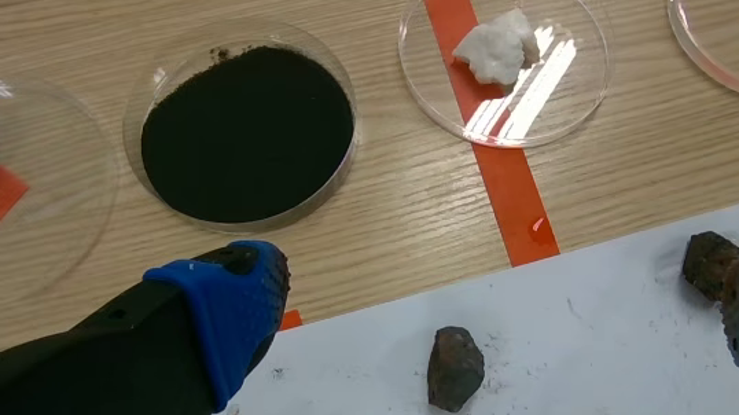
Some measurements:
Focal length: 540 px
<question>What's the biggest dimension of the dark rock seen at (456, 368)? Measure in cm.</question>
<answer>Looks like 2.9 cm.</answer>
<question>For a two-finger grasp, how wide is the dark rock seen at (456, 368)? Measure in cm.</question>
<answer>roughly 1.9 cm</answer>
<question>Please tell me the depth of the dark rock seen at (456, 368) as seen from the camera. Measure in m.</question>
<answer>It's roughly 0.180 m from the lens.</answer>
